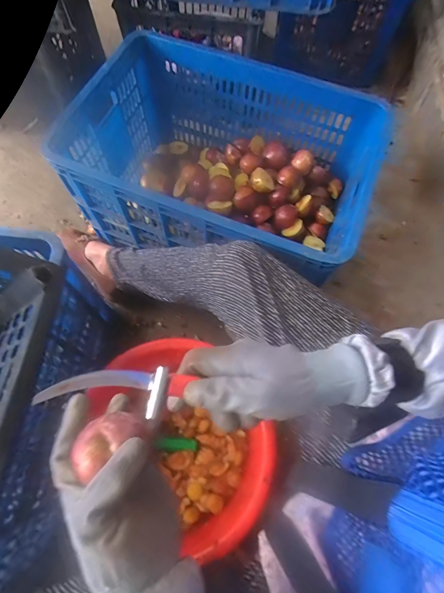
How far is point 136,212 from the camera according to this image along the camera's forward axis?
0.587 meters

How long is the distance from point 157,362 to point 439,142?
938mm

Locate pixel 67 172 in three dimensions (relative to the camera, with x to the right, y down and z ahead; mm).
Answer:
(-261, -209, 542)

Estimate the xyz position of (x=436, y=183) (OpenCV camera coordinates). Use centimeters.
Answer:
(58.4, -30.6, 87.1)

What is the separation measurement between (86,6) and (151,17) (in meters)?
0.309

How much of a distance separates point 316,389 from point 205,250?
32.2 centimetres

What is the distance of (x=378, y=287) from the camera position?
77.2 cm

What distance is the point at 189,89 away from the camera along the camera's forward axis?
2.410 feet

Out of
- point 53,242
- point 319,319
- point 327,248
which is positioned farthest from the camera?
point 327,248

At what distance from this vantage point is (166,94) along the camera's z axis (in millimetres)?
762

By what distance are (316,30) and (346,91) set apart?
0.568 m

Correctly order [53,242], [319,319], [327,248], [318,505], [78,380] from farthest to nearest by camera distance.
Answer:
[327,248] > [53,242] > [319,319] > [318,505] > [78,380]

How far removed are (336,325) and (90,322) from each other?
0.465m

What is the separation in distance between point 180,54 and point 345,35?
61.7 cm

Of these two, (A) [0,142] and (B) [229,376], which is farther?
(A) [0,142]

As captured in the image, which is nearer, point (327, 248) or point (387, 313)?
point (327, 248)

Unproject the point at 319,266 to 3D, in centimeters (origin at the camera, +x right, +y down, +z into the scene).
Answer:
(14.6, -4.5, 48.3)

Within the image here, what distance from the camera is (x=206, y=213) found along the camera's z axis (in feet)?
1.597

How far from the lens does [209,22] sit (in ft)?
2.449

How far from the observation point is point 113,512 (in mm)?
208

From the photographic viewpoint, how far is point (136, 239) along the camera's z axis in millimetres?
686

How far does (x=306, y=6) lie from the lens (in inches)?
28.60

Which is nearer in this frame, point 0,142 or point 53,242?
point 53,242
